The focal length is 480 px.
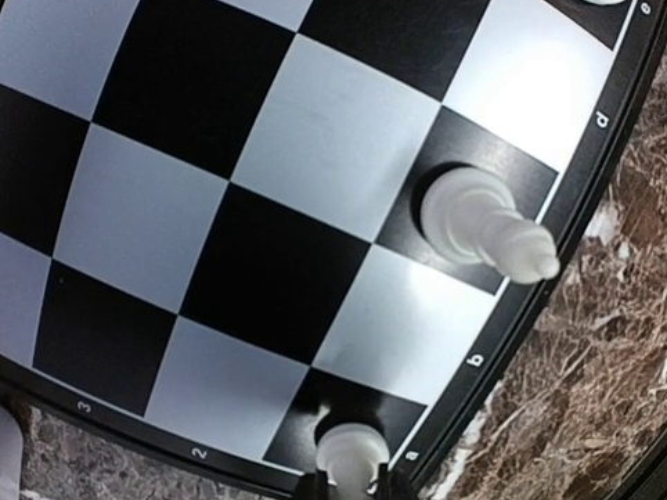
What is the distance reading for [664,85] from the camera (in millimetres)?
108

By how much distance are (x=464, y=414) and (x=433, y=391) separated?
1.2 centimetres

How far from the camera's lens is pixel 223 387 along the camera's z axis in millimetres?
105

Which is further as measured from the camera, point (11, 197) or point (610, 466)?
point (610, 466)

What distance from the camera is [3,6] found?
2.94 inches

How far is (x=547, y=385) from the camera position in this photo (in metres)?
0.13

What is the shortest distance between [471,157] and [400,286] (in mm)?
31

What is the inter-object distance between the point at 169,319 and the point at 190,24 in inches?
2.41

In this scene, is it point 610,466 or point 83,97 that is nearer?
point 83,97

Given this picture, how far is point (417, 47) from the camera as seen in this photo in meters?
0.09

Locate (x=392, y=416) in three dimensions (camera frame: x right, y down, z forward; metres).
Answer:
(0.014, 0.041, 0.111)

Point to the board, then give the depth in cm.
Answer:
[173, 168], 8.9 cm

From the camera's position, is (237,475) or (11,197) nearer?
(11,197)

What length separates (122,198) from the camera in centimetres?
9.0

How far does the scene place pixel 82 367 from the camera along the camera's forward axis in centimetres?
10.1

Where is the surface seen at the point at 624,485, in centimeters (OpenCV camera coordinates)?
(12.0, 9.9, 15.5)

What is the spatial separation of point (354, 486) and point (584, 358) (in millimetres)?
89

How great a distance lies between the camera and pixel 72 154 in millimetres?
86
